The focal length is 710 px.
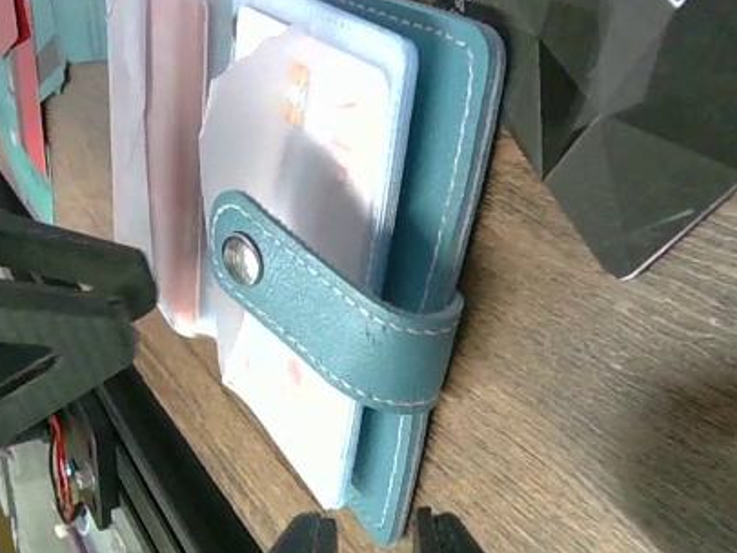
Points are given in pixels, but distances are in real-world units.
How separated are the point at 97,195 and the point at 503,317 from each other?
0.744 feet

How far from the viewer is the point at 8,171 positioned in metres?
0.448

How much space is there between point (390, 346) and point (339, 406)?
2.9 cm

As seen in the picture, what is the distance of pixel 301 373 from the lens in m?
0.144

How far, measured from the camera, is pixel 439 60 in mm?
107

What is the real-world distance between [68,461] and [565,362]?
0.359 metres

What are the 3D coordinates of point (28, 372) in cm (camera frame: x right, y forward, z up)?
(-7.7, 15.8, -2.2)

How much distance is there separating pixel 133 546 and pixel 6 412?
215mm

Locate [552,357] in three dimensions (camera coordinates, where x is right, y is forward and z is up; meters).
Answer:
(0.027, 0.106, -0.012)

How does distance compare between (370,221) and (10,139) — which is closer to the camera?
(370,221)

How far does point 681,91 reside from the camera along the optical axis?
8.2 centimetres

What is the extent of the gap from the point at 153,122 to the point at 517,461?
127 millimetres

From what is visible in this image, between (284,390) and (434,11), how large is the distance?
84 mm

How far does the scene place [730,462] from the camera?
0.279 feet

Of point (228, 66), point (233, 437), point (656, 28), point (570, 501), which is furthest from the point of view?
point (233, 437)

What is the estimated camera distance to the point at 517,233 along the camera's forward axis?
0.351ft

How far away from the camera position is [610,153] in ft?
0.299

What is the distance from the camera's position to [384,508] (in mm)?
141

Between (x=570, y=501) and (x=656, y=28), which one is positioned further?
(x=570, y=501)

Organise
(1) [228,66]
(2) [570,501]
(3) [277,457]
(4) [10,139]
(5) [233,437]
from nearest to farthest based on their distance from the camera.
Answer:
(2) [570,501] → (1) [228,66] → (3) [277,457] → (5) [233,437] → (4) [10,139]

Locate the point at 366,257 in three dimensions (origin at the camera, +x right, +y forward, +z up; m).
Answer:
(0.000, 0.118, 0.003)

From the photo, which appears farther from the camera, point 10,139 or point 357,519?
point 10,139

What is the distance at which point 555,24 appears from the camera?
9.4cm
